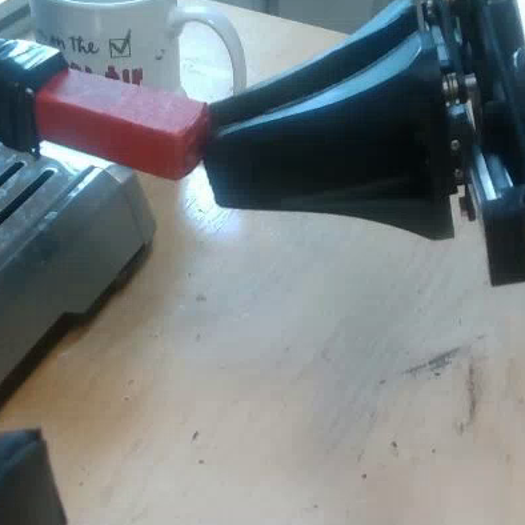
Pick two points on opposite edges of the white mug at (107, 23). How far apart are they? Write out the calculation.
Actual size ≈ 10.7 cm
Edge pixels: (33, 23), (231, 23)
Size in the image = 231 − 33 = 198 px
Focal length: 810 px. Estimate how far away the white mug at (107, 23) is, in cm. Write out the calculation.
Distance = focal length × actual size / size in the image = 810 × 10.7 / 198 = 43.8 cm
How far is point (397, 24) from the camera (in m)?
0.24
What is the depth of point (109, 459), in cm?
33.3
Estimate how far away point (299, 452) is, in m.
0.34
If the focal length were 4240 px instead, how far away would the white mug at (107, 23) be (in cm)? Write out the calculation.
Distance = focal length × actual size / size in the image = 4240 × 10.7 / 198 = 229.1 cm
